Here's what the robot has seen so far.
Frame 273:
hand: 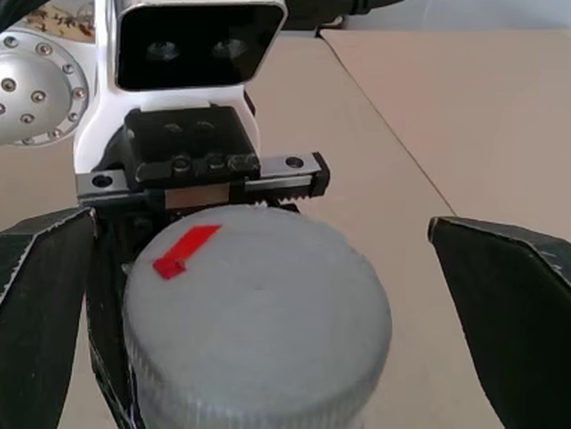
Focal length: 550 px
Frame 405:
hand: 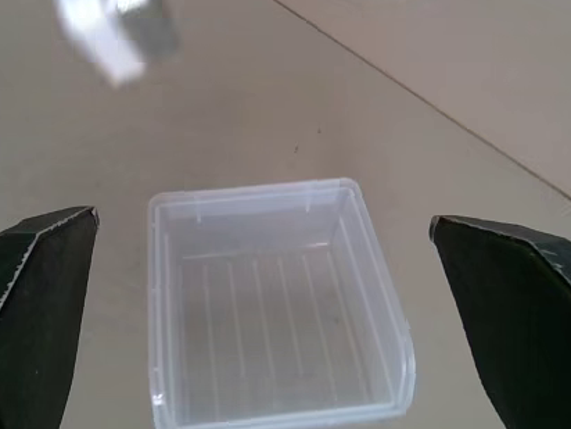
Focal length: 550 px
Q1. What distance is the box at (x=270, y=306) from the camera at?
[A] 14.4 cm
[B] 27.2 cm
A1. B

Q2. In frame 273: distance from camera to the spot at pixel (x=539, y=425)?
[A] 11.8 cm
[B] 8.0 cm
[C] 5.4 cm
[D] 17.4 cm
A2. B

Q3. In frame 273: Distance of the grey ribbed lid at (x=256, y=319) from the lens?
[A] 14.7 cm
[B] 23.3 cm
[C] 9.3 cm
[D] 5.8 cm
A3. C

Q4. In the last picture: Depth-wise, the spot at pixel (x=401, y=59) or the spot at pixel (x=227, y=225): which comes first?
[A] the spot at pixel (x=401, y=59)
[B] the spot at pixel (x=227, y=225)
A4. B

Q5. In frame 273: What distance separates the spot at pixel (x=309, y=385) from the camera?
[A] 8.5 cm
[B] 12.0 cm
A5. A

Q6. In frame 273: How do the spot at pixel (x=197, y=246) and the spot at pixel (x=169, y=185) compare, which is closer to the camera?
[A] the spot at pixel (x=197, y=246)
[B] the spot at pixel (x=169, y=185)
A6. A

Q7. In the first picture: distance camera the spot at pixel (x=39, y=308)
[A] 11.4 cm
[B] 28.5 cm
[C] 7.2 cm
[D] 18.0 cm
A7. C

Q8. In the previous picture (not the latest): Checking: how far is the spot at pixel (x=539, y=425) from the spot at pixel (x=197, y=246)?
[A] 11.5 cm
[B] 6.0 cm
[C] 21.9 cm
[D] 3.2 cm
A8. B

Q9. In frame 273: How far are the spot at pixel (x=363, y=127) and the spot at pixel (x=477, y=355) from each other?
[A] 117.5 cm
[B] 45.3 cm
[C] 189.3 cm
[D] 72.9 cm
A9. B

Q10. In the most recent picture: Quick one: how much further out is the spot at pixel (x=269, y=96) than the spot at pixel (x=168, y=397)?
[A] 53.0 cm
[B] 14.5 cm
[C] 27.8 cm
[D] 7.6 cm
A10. B

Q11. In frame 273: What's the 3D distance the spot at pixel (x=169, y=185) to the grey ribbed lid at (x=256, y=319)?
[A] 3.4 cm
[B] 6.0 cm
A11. B

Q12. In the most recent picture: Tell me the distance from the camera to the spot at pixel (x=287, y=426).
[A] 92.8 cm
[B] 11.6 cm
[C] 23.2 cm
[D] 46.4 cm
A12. C

